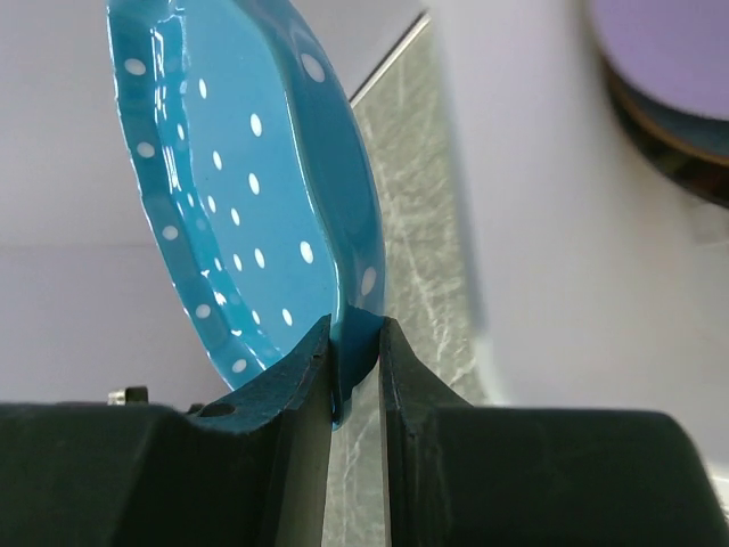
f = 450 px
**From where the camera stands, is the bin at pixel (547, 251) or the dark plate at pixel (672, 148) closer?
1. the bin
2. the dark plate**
2.

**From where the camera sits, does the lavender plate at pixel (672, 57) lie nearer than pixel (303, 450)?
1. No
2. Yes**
1.

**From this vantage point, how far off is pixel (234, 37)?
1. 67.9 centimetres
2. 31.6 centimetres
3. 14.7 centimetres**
3.

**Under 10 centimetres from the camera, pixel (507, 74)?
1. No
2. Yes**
1.

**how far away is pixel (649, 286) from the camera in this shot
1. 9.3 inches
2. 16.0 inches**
1.

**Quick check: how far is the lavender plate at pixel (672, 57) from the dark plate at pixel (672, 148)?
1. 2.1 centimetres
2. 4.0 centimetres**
2.

